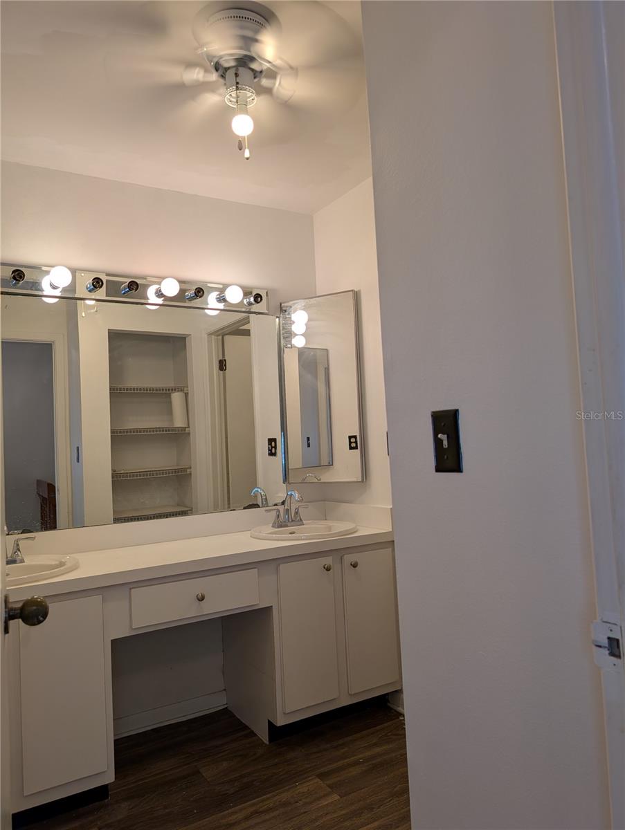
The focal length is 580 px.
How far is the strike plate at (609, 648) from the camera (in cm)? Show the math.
Endpoints: (605, 620), (609, 669)
True span: about 6.0 cm
Span in pixels = sqrt((609 - 605)^2 + (669 - 620)^2) = 49 px
Distance = focal length * true span / span in pixels = 580 * 6.0 / 49 = 71.0 cm
